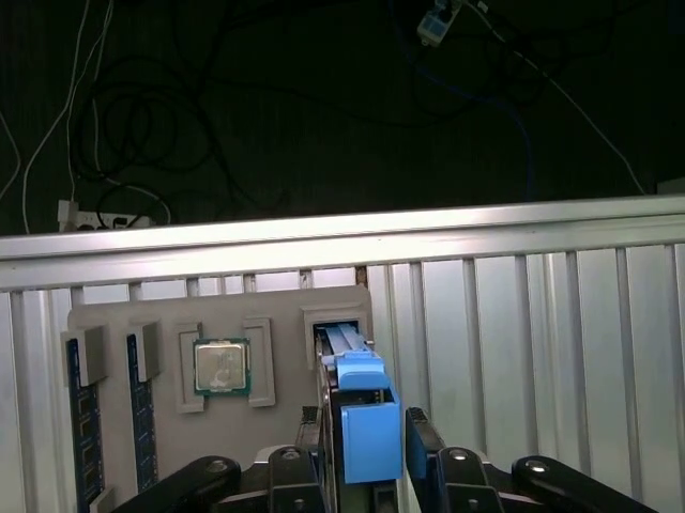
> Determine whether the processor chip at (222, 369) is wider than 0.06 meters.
no
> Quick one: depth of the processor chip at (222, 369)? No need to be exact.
Looks like 0.28 meters.
